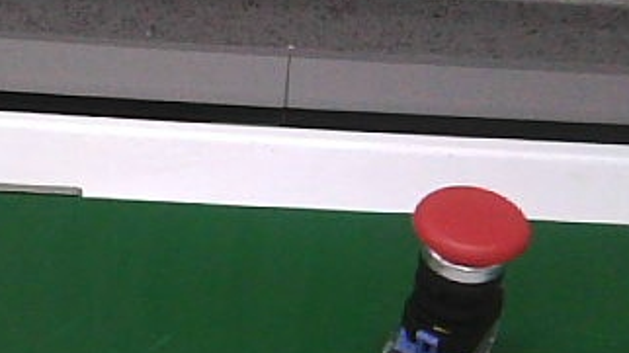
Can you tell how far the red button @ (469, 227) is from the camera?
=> It's about 32 centimeters away.
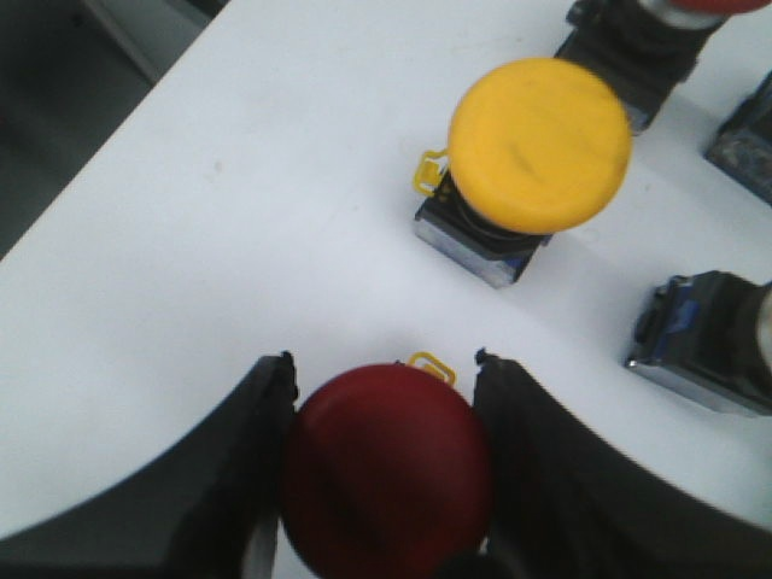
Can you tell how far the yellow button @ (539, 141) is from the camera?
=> It's about 12 centimeters away.
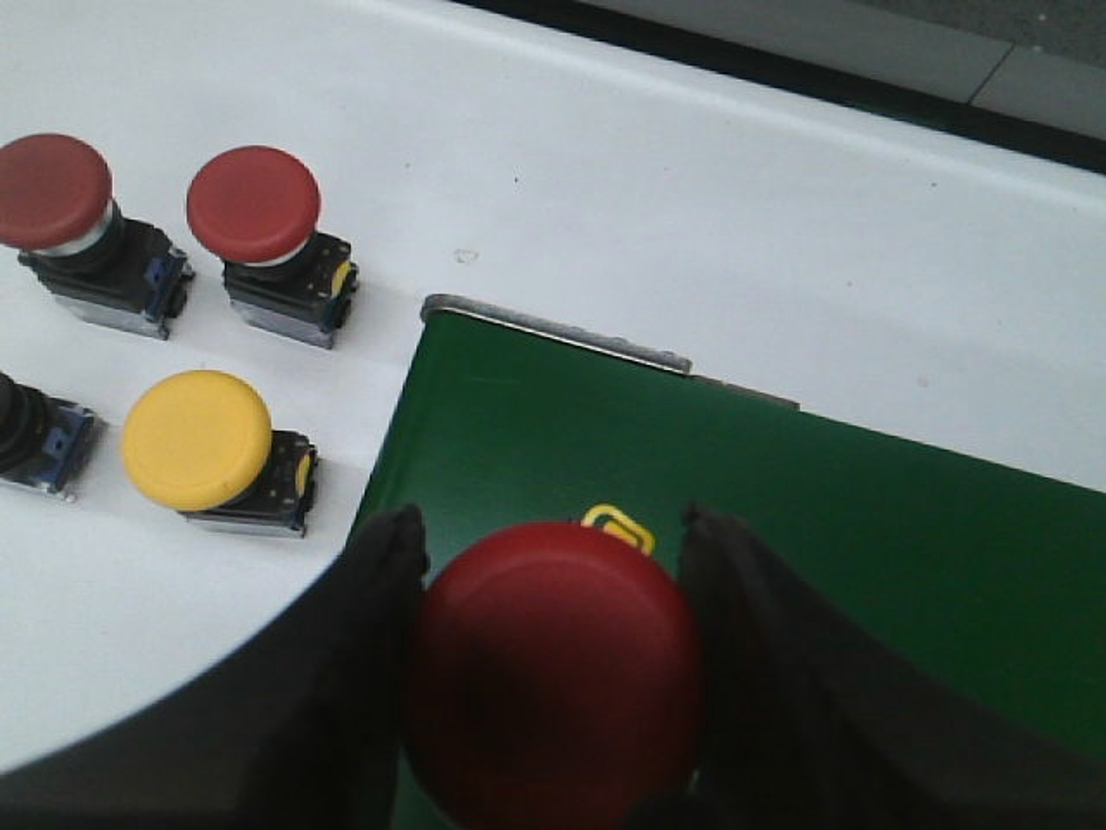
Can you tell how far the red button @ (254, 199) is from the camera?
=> It's about 25 centimeters away.
